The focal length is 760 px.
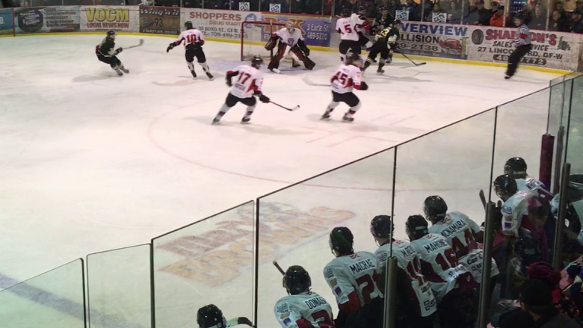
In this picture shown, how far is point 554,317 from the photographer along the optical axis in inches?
118

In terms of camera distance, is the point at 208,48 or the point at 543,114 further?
the point at 208,48

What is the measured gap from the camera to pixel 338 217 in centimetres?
333

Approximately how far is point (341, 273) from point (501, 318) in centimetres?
78

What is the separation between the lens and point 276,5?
18.7 metres

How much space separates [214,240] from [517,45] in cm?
1228

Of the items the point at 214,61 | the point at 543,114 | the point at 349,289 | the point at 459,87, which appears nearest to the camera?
the point at 349,289

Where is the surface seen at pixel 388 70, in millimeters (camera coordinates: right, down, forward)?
(1995, -1926, 15609)

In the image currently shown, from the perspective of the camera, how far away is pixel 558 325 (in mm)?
2988

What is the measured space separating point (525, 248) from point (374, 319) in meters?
1.26

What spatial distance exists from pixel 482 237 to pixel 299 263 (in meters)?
1.23

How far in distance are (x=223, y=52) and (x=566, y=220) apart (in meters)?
14.1

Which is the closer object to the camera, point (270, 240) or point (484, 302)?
point (270, 240)

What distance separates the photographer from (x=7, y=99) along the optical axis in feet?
40.5

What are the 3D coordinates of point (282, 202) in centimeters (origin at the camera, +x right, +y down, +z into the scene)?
(-3, 15, 300)

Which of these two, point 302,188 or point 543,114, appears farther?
point 543,114

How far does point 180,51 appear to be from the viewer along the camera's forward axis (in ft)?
59.5

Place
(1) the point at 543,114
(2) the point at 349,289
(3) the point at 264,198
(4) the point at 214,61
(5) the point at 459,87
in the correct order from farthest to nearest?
(4) the point at 214,61 → (5) the point at 459,87 → (1) the point at 543,114 → (2) the point at 349,289 → (3) the point at 264,198

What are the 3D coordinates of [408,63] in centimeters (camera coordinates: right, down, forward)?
(256, -220, 1655)

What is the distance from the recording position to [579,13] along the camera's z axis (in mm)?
14664

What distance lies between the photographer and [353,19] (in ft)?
49.2

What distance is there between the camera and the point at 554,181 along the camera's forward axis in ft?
16.9

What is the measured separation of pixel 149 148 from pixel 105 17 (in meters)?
12.4
